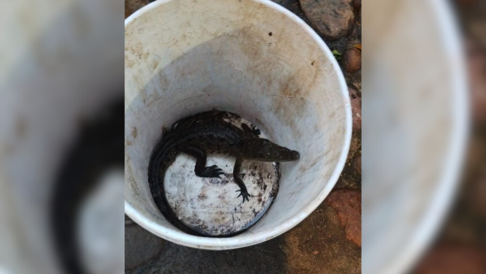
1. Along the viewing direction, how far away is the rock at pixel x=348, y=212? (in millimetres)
795 mm.
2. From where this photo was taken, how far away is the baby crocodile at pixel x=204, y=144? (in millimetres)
796 mm.
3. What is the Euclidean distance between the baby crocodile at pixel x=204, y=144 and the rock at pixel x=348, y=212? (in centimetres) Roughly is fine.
31 cm.
